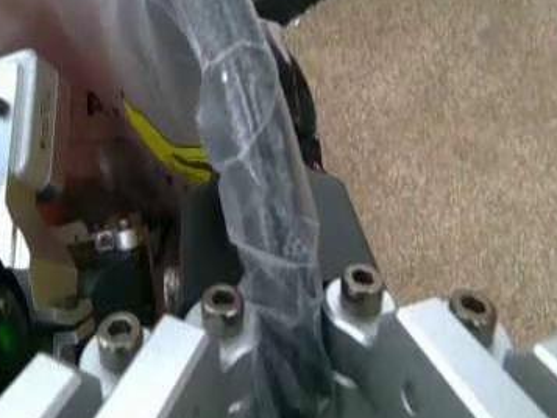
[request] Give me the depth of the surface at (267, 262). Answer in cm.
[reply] 9.6 cm
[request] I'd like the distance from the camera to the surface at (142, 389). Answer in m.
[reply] 0.072 m
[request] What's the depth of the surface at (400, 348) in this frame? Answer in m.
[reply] 0.085 m
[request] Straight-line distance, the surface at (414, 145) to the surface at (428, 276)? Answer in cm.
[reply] 8.9 cm
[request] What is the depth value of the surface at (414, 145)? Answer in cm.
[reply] 46.5 cm
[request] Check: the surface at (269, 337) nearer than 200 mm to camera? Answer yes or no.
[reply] Yes
